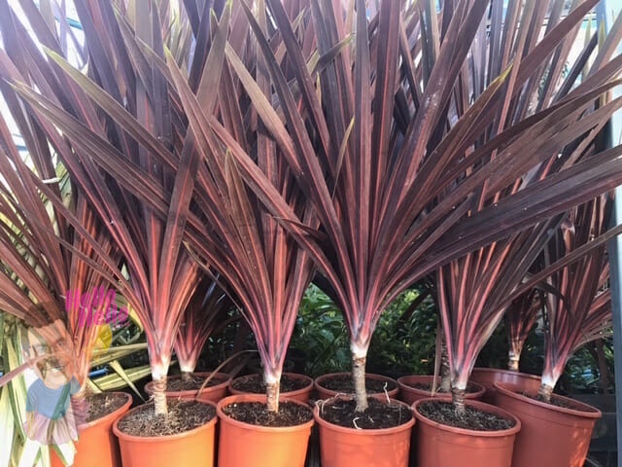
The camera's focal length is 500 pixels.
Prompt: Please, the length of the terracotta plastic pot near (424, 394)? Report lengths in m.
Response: 0.21

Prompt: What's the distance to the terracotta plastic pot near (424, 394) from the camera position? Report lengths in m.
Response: 1.20

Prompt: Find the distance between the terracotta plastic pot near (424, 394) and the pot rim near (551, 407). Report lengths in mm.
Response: 277

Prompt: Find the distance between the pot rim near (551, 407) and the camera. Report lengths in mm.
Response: 1053

